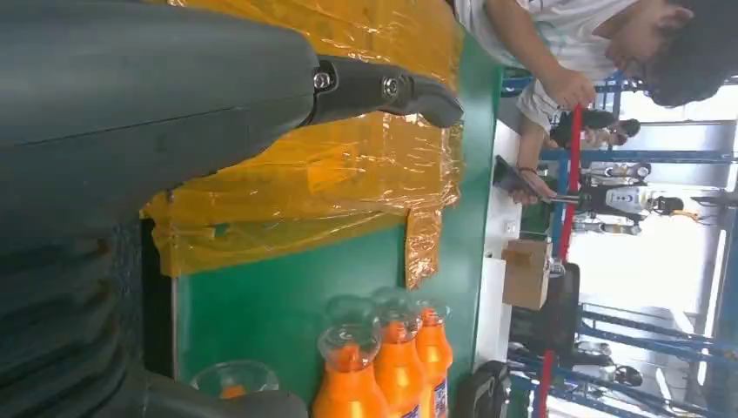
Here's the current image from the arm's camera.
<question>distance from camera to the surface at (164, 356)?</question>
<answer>roughly 24.1 cm</answer>
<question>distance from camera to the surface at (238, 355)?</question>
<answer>roughly 28.9 cm</answer>
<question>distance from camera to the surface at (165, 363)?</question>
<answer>roughly 24.1 cm</answer>
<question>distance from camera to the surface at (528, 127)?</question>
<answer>roughly 111.7 cm</answer>
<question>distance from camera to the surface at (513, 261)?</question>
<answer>roughly 118.9 cm</answer>
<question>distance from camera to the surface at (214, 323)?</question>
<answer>roughly 26.6 cm</answer>
